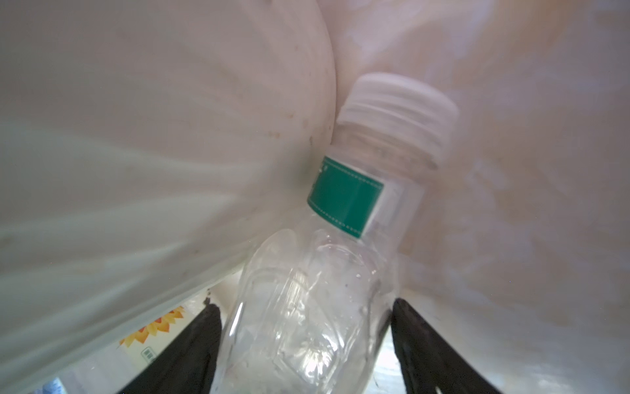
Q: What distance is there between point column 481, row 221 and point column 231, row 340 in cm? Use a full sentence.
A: A string stretched from point column 481, row 221 to point column 231, row 340 would measure 11.6 cm.
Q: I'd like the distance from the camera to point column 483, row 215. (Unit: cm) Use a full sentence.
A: In camera coordinates, point column 483, row 215 has a depth of 9.5 cm.
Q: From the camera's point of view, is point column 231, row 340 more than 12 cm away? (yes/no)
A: No.
